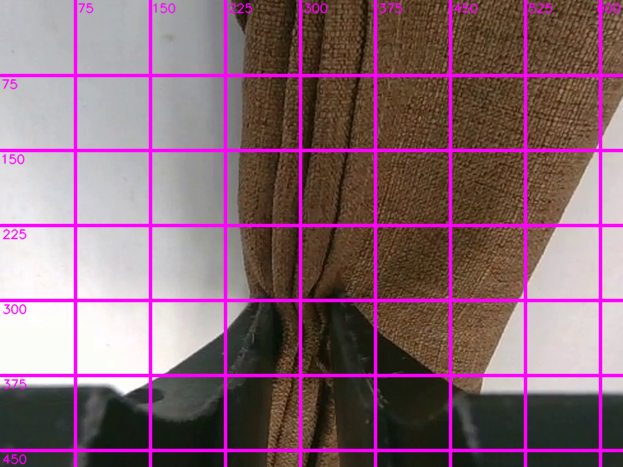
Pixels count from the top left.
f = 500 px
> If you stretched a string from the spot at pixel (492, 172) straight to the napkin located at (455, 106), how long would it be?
0.020 metres
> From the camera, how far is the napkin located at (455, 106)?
0.122 metres
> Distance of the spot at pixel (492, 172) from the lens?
0.127 metres
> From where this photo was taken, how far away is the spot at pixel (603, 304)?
0.164 metres
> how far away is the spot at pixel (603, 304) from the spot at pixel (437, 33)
0.110 metres
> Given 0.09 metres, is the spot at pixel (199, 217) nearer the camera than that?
No
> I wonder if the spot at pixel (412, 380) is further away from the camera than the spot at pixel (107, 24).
No
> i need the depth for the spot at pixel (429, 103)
0.122 metres
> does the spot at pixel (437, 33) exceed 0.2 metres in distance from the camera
No
